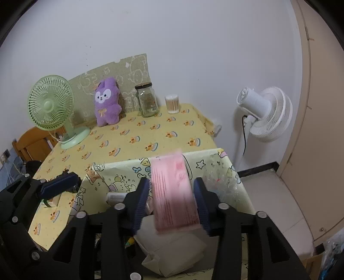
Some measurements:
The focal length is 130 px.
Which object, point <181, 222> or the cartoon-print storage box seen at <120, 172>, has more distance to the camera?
cartoon-print storage box seen at <120, 172>
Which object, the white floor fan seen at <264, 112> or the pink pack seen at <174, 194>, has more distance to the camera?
white floor fan
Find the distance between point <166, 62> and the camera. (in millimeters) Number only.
512
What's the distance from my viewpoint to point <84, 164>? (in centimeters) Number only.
34.2
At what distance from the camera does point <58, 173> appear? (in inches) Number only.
12.6
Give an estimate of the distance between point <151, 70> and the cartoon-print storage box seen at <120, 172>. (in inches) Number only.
20.7
